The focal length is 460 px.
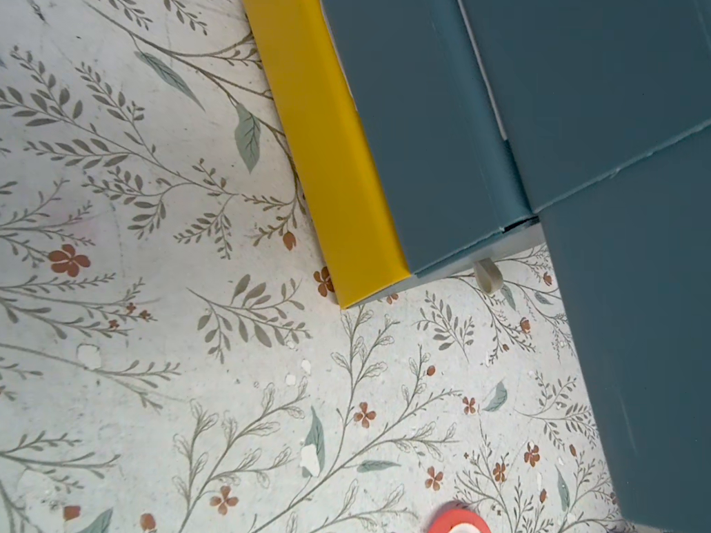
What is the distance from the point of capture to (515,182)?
16.0 cm

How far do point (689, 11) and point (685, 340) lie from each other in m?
0.08

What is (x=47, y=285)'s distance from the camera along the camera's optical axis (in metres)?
0.23

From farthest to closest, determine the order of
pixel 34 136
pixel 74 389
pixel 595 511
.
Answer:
pixel 595 511, pixel 34 136, pixel 74 389

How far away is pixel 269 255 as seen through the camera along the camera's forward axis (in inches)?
10.83

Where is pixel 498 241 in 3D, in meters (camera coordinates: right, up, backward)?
(0.054, 0.008, -0.170)

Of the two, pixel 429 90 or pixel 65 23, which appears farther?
pixel 65 23

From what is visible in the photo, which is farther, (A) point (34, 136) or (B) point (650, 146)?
(A) point (34, 136)

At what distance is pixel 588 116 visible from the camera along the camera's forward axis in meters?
0.13

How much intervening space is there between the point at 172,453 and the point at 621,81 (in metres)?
0.23

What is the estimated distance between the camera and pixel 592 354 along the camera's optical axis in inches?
5.57

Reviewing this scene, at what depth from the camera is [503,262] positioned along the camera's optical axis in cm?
35.6

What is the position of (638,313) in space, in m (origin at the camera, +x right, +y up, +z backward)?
(0.084, -0.013, -0.126)

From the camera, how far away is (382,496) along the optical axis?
0.864ft

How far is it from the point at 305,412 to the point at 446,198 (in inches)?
5.52

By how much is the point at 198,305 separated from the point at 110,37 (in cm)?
14.0

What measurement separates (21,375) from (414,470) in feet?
0.66

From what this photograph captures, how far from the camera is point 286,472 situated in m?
0.24

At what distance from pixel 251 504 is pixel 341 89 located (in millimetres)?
198

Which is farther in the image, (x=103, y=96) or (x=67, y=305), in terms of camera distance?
(x=103, y=96)

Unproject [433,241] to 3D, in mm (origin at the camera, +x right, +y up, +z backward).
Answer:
(34, 9, -198)

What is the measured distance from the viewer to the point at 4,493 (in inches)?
7.81

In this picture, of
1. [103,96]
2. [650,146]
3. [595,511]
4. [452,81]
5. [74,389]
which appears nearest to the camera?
[650,146]
